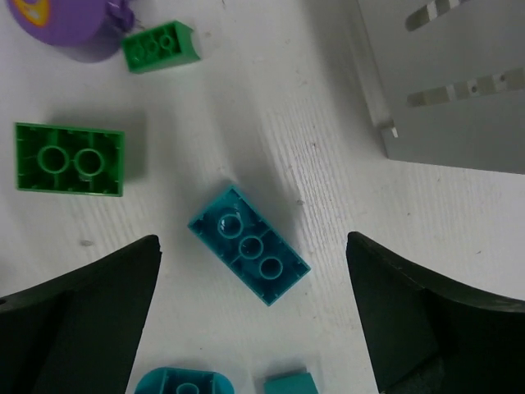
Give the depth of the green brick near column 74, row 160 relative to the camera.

6.0 inches.

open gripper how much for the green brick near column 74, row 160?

1.2 inches.

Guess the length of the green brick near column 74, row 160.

1.9 inches.

